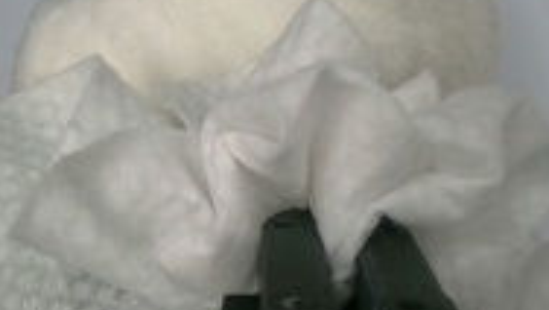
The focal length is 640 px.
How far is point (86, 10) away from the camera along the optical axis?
173mm

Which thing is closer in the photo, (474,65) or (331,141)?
(331,141)

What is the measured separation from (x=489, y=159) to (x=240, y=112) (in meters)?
0.04

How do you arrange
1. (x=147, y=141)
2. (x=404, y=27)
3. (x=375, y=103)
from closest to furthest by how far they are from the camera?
1. (x=375, y=103)
2. (x=147, y=141)
3. (x=404, y=27)

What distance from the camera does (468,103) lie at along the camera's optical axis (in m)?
0.12

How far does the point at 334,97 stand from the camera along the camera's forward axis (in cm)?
10.2

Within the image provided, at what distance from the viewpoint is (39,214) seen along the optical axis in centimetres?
11.1

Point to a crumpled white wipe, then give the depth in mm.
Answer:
(232, 188), 102 mm

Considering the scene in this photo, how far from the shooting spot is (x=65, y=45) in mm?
174

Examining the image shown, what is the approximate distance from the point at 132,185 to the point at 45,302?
2.9 cm

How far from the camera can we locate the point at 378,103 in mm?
101

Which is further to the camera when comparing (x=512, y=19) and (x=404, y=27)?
(x=512, y=19)

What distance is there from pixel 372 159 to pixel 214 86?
0.05 metres

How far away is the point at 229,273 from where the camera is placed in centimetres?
10.5

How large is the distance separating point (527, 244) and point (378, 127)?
4.3 cm

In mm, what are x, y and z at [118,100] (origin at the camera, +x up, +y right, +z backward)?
(11, -34, -138)

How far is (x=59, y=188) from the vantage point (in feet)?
0.37

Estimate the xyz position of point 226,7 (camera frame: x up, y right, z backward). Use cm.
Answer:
(3.6, -1.2, -16.0)
